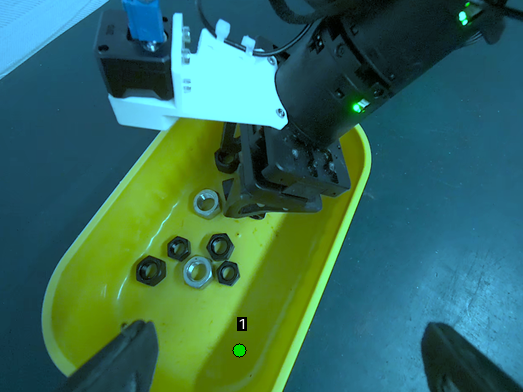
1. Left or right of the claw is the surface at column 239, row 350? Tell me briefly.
Left, judging by the image.
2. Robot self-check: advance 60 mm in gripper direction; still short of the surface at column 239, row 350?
yes
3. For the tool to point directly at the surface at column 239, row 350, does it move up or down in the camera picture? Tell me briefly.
Down, in the image.
